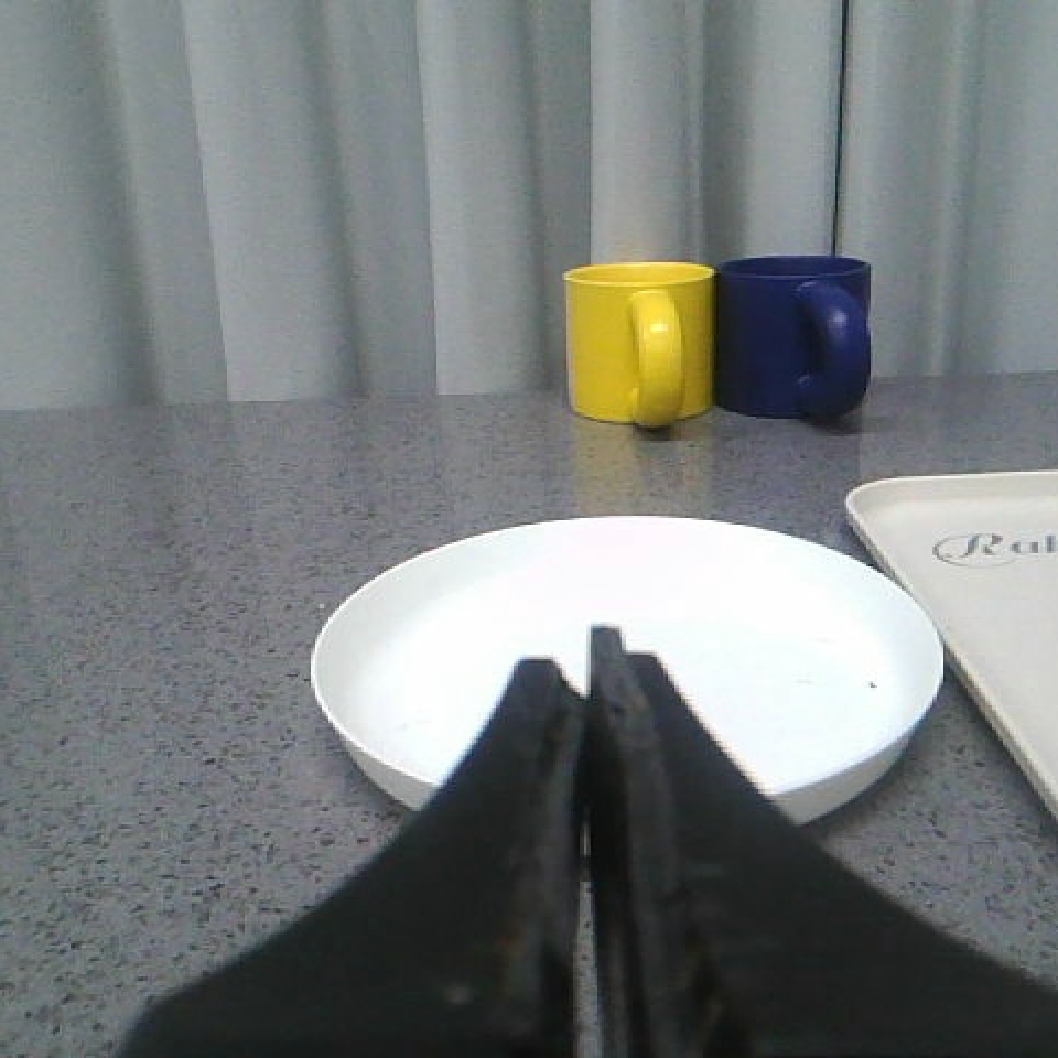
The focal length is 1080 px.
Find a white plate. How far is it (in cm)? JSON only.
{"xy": [803, 655], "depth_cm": 34.4}
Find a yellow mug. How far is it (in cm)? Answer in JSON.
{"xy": [635, 314], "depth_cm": 58.4}
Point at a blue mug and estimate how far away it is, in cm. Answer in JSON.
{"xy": [792, 314], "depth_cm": 59.4}
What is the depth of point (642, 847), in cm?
8.7
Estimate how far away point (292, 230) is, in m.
0.68
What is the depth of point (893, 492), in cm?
46.8
